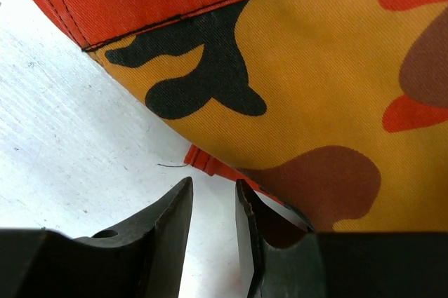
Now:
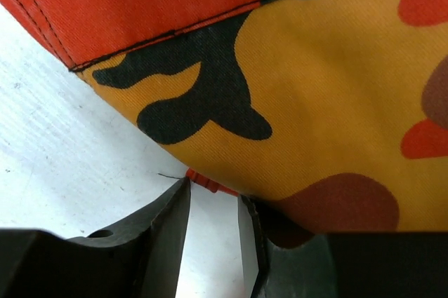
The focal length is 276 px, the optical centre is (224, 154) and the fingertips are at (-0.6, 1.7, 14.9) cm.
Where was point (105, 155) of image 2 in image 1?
[111, 134]
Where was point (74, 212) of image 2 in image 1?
[78, 191]
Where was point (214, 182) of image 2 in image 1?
[213, 159]
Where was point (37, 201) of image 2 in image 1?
[43, 180]
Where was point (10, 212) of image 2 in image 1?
[15, 191]
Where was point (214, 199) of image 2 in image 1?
[211, 180]
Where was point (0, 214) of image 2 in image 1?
[6, 193]
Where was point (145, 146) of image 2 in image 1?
[149, 126]
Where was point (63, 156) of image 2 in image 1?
[71, 134]
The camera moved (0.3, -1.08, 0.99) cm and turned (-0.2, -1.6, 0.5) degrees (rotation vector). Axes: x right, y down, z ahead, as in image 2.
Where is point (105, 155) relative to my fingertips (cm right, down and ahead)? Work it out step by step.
Same point in image 1: (111, 134)
Lens distortion: small
Corrected for the turn = (111, 134) rotated by (0.2, 1.6, -0.5) degrees = (120, 134)
Parallax in y = 134 − 155 = -21 px
Pixels from centre = 134 − 154 = -20 px
Depth = (focal length × move down − pixels from centre × move ahead) / parallax = (276 × (-1.08) − (-20) × 0.99) / (-21) = (-298.08 − (-19.8)) / (-21) = -278.28 / (-21) = 13.3 cm
Right of the camera = (x − centre x) × depth / focal length = (105 − 224) × 13.3 / 276 = -5.7 cm
Down from the camera = (y − centre y) × depth / focal length = (155 − 154) × 13.3 / 276 = 0.0 cm
Offset = (right, down, depth) − fingertips = (-5.7, 0.0, 13.3) − (-0.6, 1.7, 14.9) = (-5.1, -1.7, -1.6) cm
Between the fingers? no
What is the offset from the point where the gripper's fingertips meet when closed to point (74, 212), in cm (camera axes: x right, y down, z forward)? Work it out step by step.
Same point in image 1: (78, 191)
Lens distortion: small
Corrected for the turn = (78, 191) rotated by (0.2, 1.6, -0.5) degrees = (88, 191)
Parallax in y = 191 − 212 = -21 px
Pixels from centre = 191 − 154 = 37 px
Depth = (focal length × move down − pixels from centre × move ahead) / parallax = (276 × (-1.08) − 37 × 0.99) / (-21) = (-298.08 − 36.63) / (-21) = -334.71 / (-21) = 15.9 cm
Right of the camera = (x − centre x) × depth / focal length = (74 − 224) × 15.9 / 276 = -8.6 cm
Down from the camera = (y − centre y) × depth / focal length = (212 − 154) × 15.9 / 276 = 3.3 cm
Offset = (right, down, depth) − fingertips = (-8.6, 3.3, 15.9) − (-0.6, 1.7, 14.9) = (-8.0, 1.6, 1.0) cm
Between the fingers? no
